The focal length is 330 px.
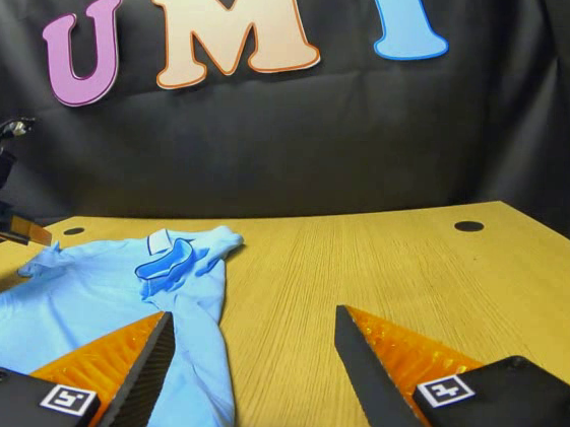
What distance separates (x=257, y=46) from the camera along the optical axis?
0.586m

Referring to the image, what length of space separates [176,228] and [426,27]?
2.427ft

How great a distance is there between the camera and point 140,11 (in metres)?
0.567

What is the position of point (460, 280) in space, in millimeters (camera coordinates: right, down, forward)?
(221, 102, 359)

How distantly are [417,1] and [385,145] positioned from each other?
374 millimetres

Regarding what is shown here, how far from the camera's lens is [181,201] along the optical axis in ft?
2.445

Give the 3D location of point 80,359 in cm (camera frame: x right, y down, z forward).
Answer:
(-7.2, 6.5, 9.1)

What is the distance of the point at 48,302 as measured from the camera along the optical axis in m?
0.338

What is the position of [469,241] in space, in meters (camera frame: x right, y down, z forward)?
(0.296, 0.060, 0.459)

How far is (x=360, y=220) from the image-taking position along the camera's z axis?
63.9cm

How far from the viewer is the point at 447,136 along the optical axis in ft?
1.999

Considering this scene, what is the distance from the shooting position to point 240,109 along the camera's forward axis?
638 mm

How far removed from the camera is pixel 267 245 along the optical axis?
0.551m

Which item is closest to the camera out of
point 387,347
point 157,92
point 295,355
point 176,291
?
point 387,347

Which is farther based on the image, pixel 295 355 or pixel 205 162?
pixel 205 162

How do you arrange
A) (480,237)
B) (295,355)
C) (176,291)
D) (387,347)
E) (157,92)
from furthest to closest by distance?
(157,92), (480,237), (176,291), (295,355), (387,347)

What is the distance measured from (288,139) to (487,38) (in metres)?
0.540

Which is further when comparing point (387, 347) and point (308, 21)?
point (308, 21)

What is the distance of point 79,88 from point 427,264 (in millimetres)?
846

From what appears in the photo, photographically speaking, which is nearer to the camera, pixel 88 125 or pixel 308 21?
pixel 308 21

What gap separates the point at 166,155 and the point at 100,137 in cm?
19.1

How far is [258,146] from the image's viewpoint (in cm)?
66.7

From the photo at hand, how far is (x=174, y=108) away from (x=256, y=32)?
26.1cm
